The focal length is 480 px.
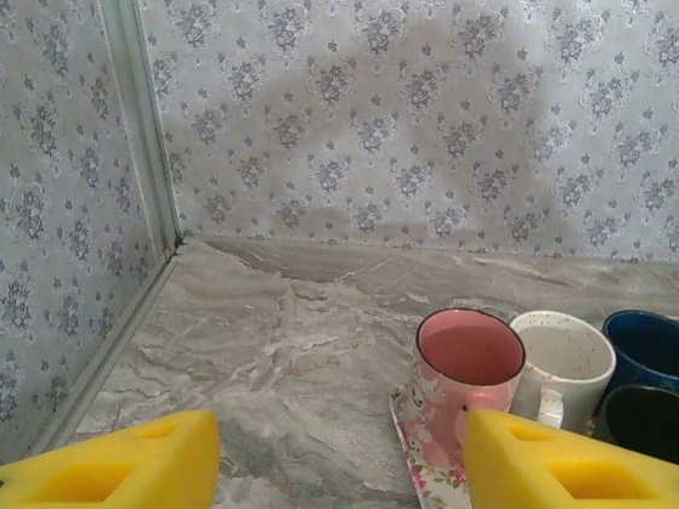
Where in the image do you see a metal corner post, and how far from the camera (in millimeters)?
(136,100), 621 millimeters

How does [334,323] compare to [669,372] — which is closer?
[669,372]

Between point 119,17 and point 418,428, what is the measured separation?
56.9 centimetres

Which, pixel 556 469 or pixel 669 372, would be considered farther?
pixel 669 372

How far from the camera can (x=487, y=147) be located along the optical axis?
0.647m

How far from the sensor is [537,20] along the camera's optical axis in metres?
0.558

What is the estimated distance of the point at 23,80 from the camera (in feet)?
1.433

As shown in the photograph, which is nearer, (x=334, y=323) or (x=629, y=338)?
(x=629, y=338)

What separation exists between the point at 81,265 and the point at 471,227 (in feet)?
1.735

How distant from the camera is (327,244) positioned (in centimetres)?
71.9

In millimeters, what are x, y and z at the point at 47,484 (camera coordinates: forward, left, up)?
(64, 40, -31)

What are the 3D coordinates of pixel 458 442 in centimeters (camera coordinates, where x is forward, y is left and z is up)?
(38.2, -9.6, -15.2)

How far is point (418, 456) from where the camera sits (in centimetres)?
42.2

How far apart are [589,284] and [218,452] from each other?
0.667 metres

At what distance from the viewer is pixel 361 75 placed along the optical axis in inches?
23.97

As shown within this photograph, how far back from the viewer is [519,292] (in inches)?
24.95

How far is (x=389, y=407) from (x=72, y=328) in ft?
1.206

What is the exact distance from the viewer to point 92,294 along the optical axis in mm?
577
